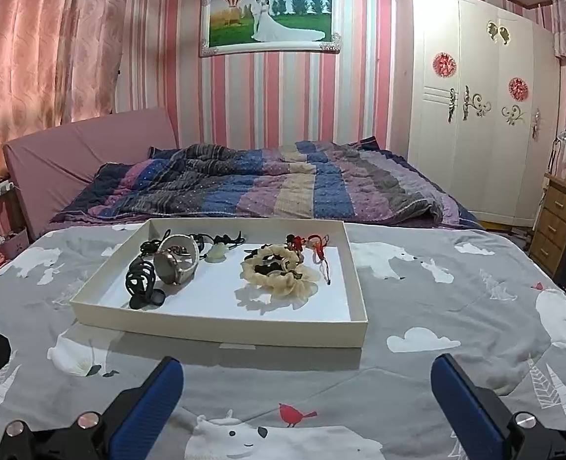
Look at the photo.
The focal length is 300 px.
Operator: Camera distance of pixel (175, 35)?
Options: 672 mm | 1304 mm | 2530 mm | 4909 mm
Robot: 2530 mm
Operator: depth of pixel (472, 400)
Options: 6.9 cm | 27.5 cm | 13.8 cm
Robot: 6.9 cm
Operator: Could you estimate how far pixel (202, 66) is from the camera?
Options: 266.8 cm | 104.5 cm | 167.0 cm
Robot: 266.8 cm
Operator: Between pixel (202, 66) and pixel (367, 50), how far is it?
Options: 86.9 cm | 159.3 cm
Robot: 159.3 cm
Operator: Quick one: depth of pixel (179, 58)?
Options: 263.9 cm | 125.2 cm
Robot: 263.9 cm
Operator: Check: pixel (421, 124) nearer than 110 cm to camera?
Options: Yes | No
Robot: No
